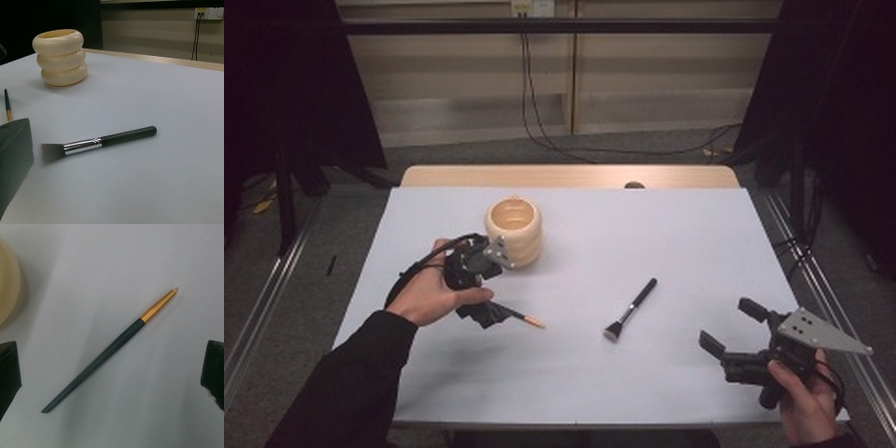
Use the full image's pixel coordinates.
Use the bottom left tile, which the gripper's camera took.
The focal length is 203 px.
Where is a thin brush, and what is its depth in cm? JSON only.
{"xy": [111, 350], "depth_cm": 16.5}
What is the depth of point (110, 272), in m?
0.18
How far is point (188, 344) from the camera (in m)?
0.16
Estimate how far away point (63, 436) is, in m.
0.16
